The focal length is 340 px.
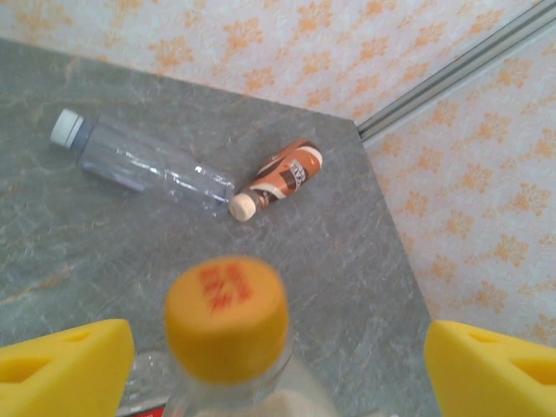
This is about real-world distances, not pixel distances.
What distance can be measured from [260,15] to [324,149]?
0.28 meters

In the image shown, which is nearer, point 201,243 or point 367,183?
point 201,243

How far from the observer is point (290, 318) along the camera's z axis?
0.43m

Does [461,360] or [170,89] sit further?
[170,89]

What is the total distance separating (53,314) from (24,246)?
0.06 meters

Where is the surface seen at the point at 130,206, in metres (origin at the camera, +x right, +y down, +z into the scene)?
(-0.149, -0.003, 0.355)

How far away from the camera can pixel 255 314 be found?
7.5cm

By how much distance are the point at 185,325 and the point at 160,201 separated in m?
0.33

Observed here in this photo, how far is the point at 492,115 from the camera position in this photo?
0.61 m

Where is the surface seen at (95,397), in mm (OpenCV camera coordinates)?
(-41, 43, 77)

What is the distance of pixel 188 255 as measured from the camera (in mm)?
377

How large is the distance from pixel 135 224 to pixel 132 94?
0.551 feet

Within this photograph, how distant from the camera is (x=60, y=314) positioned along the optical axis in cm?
28.2

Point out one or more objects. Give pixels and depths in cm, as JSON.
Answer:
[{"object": "brown bottle", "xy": [282, 178], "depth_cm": 44.9}, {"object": "table", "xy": [330, 287], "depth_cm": 50.0}, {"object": "white-capped bottle", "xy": [143, 160], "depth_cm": 33.1}, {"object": "orange-capped bottle", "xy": [228, 317], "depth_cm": 7.4}]

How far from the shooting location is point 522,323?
1.901 feet

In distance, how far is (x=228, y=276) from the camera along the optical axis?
85mm

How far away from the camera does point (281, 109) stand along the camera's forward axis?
0.59 metres

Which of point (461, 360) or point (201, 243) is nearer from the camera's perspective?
point (461, 360)
